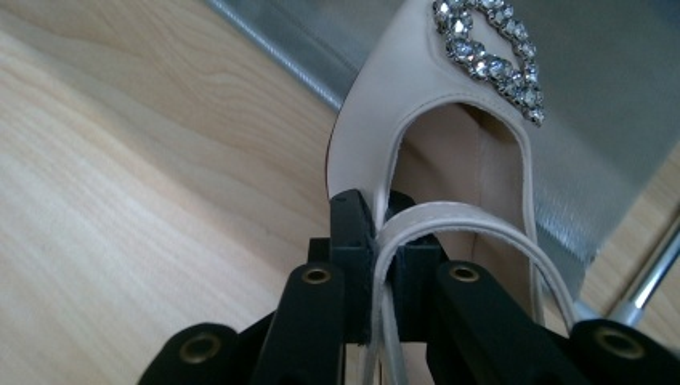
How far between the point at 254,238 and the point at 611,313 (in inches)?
7.93

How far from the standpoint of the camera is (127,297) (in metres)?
0.177

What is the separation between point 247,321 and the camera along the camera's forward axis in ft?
0.587

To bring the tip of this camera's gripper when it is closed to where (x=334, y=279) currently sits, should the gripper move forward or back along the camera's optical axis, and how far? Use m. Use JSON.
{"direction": "back", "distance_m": 0.043}

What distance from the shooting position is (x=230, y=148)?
0.192m

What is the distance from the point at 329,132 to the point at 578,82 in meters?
0.154

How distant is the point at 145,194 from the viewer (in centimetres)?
18.5

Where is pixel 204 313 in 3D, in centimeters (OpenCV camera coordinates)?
(-6.9, 6.2, 17.8)

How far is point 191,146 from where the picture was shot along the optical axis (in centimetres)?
19.0

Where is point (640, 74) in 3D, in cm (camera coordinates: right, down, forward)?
(18.5, -7.2, 21.3)

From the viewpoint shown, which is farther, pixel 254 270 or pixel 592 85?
pixel 592 85

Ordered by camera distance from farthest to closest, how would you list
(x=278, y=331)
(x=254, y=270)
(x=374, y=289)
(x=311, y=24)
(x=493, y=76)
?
(x=311, y=24), (x=254, y=270), (x=493, y=76), (x=374, y=289), (x=278, y=331)

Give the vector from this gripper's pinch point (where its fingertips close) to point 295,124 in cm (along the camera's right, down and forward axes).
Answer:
(-3.3, -4.5, 8.4)

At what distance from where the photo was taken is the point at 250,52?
20.1cm

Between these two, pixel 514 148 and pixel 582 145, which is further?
pixel 582 145

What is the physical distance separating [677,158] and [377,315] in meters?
0.238

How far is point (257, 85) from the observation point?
0.649 feet

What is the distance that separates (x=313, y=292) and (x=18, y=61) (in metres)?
0.230

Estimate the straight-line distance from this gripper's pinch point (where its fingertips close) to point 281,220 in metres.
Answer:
0.086

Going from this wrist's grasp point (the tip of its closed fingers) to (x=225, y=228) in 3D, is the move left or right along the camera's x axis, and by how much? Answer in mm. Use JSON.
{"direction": "left", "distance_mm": 69}

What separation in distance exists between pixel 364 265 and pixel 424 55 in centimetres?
7.2

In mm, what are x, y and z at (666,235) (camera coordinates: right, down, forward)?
(189, 25, 201)

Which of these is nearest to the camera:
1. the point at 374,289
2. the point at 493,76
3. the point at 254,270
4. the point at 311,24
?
the point at 374,289

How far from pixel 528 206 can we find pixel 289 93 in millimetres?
137

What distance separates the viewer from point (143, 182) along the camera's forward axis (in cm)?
18.6

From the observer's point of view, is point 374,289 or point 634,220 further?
point 634,220

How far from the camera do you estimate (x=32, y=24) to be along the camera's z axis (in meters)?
0.194
